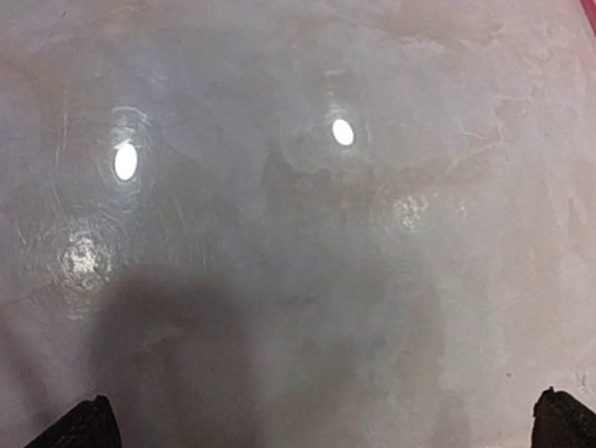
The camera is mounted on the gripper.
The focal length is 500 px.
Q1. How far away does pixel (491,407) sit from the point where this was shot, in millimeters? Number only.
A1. 135

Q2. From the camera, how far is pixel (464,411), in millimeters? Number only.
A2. 132

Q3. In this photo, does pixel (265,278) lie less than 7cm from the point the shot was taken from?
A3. Nope.

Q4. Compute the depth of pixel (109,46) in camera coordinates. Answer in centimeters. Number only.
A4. 11.6

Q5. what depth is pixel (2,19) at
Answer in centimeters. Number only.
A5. 10.7

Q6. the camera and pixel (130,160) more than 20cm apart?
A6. Nope.

